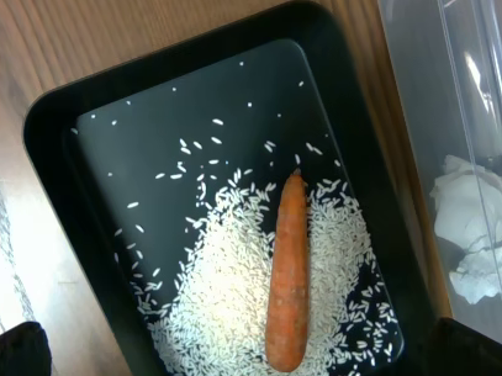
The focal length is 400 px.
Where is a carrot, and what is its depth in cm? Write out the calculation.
Position in the image: (289, 286)
Endpoints: (283, 371), (300, 176)
Apparent size = √((300 - 283)² + (371 - 176)²) = 196 px
Physical size ≈ 12.9 cm
Depth = focal length × physical size / apparent size = 400 × 12.9 / 196 = 26.3 cm
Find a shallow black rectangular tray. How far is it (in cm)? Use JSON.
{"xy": [286, 40], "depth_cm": 26.1}
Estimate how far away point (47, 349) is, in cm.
9.8
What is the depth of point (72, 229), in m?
0.231
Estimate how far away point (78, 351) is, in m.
0.270
